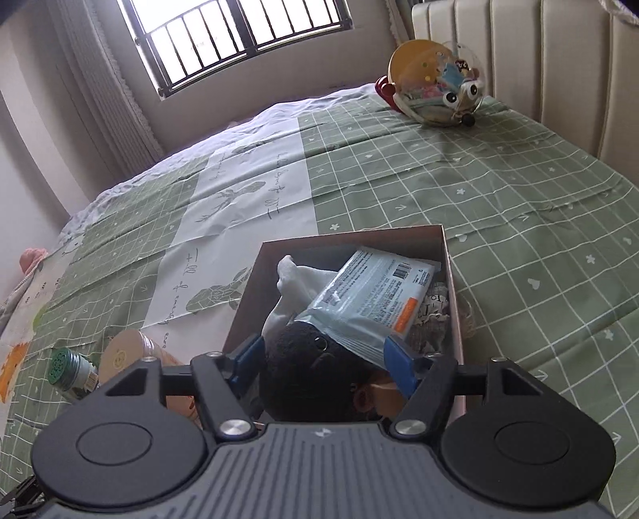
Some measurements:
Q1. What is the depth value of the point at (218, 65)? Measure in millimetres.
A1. Somewhere near 1592 millimetres.

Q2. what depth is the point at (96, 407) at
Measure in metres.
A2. Depth: 0.050 metres.

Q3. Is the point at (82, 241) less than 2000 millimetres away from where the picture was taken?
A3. Yes.

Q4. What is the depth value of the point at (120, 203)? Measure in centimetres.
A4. Close to 90.2 centimetres.

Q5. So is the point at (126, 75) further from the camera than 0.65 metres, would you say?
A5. Yes.

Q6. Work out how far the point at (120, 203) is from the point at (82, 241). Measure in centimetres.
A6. 20.4 centimetres

